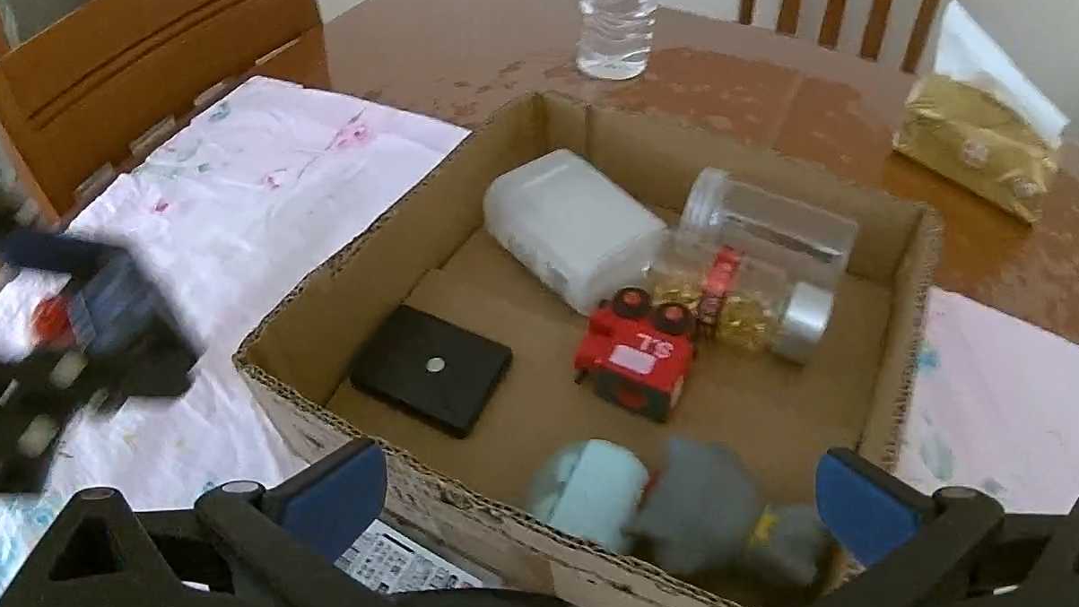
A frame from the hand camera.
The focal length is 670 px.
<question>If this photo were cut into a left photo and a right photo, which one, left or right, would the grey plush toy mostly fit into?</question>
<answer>Right</answer>
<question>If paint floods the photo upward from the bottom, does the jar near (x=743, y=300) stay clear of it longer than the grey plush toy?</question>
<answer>Yes</answer>
